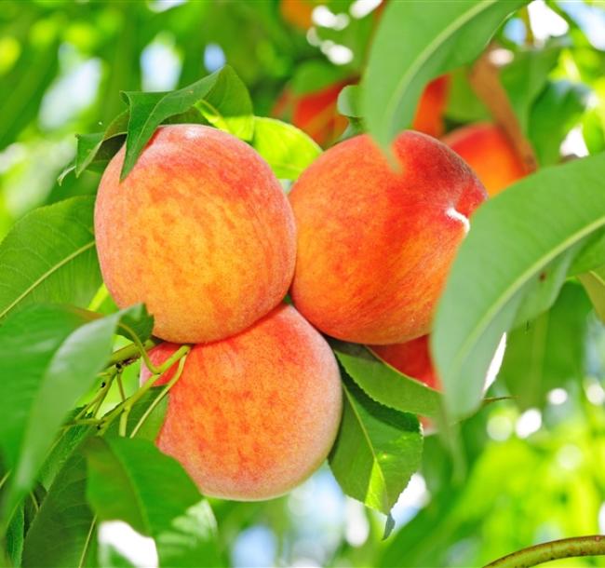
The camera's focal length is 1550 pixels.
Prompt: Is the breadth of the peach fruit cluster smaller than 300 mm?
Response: Yes.

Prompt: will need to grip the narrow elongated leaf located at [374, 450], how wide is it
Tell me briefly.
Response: Just about 33 mm.

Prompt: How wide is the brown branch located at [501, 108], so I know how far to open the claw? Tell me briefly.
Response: Roughly 11 mm.

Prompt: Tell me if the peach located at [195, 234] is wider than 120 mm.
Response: No.

